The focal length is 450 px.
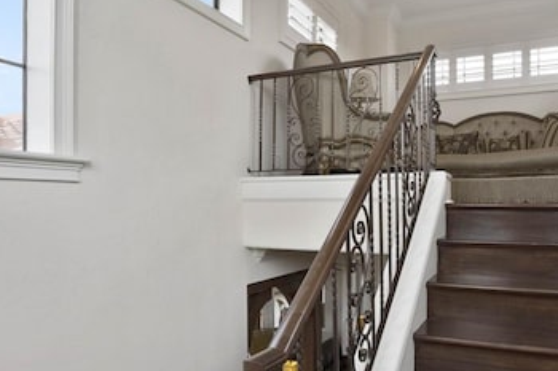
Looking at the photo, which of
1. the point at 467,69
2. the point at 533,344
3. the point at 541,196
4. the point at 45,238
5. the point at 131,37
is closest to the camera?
the point at 533,344

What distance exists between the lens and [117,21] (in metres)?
2.60

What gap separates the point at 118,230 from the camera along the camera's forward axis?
8.45 feet

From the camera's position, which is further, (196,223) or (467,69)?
(467,69)

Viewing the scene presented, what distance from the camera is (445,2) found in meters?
5.33

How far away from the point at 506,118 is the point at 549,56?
0.91m

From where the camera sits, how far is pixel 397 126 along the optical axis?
2016 mm

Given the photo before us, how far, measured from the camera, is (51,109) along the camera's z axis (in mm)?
2315

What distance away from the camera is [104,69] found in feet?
8.31

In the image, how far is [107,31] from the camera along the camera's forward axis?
2.56 metres

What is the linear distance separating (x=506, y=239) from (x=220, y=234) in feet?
6.30

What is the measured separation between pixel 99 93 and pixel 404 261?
1.80 meters

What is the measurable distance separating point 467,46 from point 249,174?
369 cm

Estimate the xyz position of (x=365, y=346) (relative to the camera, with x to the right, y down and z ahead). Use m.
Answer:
(0.35, 0.64, 1.71)

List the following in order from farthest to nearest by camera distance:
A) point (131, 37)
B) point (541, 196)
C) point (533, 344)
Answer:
point (541, 196)
point (131, 37)
point (533, 344)

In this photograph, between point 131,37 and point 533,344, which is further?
point 131,37

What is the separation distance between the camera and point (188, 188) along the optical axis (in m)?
3.02

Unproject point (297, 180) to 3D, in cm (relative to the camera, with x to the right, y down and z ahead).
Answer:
(15, -3, 320)

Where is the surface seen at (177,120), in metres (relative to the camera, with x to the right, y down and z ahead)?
(-0.62, -0.41, 2.96)

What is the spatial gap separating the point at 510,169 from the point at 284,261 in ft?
7.32

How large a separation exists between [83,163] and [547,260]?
2.33 metres

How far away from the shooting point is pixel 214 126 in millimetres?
3253

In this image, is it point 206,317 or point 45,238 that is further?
point 206,317
